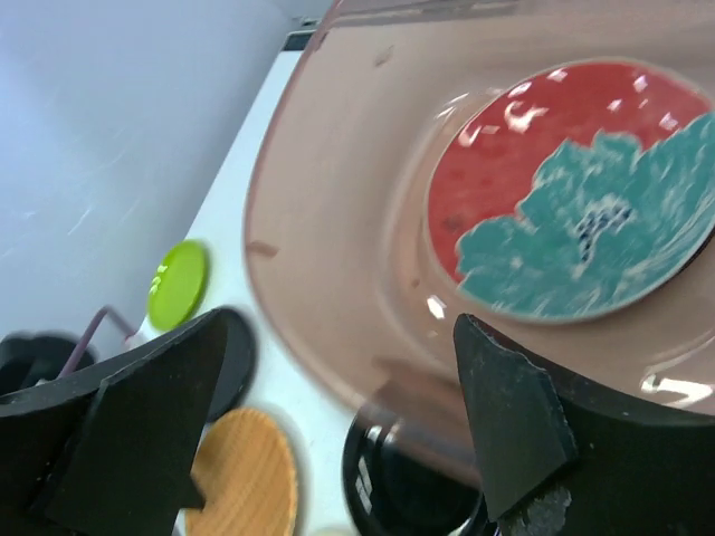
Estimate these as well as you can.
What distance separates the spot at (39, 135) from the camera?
0.609 meters
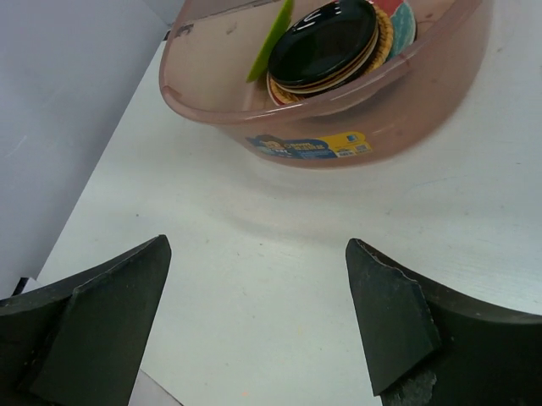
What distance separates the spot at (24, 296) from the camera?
0.076 meters
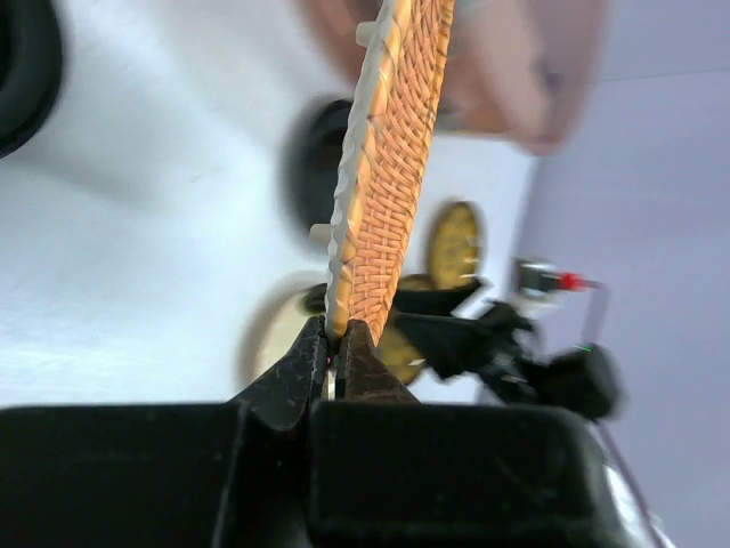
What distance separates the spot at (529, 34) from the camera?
0.561 meters
